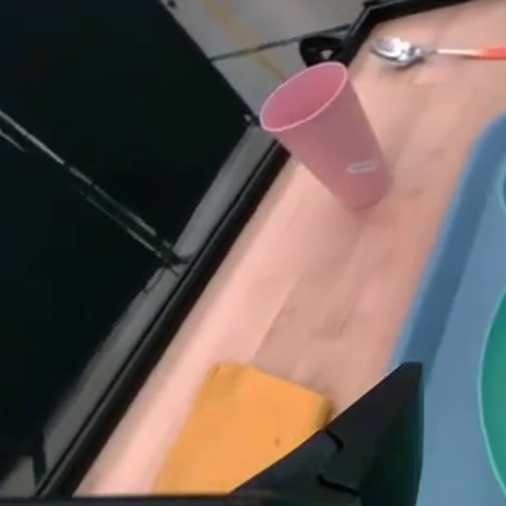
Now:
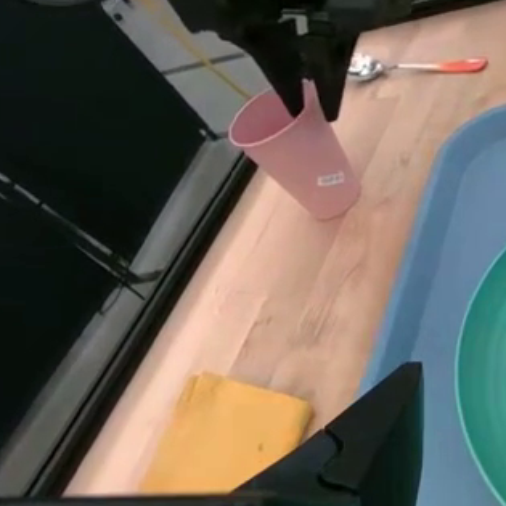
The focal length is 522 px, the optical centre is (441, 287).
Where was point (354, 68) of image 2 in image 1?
[392, 52]
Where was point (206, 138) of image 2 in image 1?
[250, 125]
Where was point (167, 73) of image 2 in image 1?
[216, 59]
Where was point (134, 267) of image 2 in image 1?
[176, 249]
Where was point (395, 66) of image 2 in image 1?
[435, 51]
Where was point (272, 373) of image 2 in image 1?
[294, 364]
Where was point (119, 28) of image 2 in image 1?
[170, 13]
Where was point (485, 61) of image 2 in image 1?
out of view
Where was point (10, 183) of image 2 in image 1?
[65, 165]
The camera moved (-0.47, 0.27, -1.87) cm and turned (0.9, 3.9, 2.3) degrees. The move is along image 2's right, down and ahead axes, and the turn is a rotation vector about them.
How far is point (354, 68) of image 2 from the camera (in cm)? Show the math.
In image 1: (392, 52)
Lens distortion: small
With the camera's turn undone = (392, 52) rotated by (-0.9, -3.9, -2.3) degrees = (347, 63)
Disparity in x = 347 - 354 = -7 px, too small to triangulate
Estimated depth: about 63.5 cm
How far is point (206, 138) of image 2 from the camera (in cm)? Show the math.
In image 1: (250, 125)
Lens distortion: small
With the camera's turn undone = (250, 125) rotated by (-0.9, -3.9, -2.3) degrees = (203, 138)
Disparity in x = 203 - 206 = -3 px, too small to triangulate
Estimated depth: about 274.0 cm
